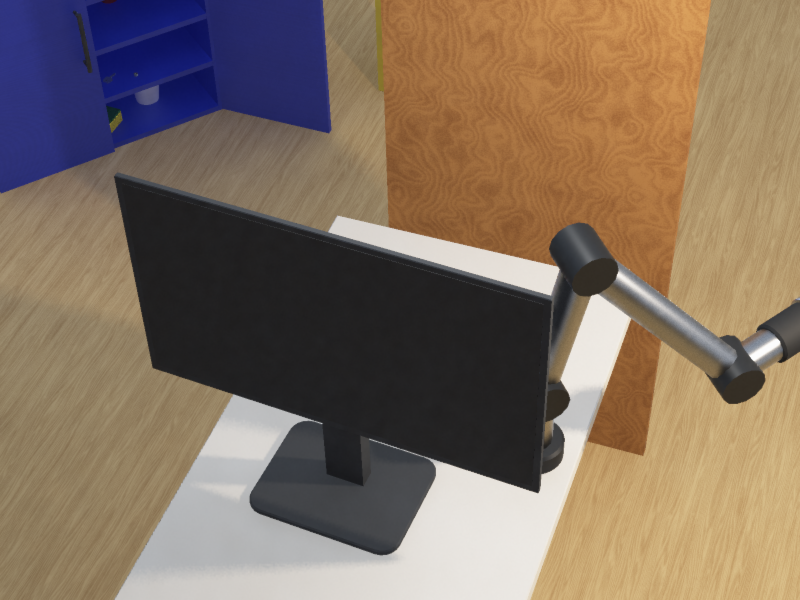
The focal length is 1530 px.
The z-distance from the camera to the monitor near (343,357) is 1.9 meters.
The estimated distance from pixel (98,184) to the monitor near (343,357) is 1.9 meters.
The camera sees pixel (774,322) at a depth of 2.0 meters.
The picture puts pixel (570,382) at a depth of 2.2 meters.
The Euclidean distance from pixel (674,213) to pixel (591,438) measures 0.6 meters.
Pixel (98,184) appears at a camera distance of 3.6 meters.
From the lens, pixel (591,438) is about 3.0 meters away.
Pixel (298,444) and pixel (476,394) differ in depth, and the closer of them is pixel (476,394).
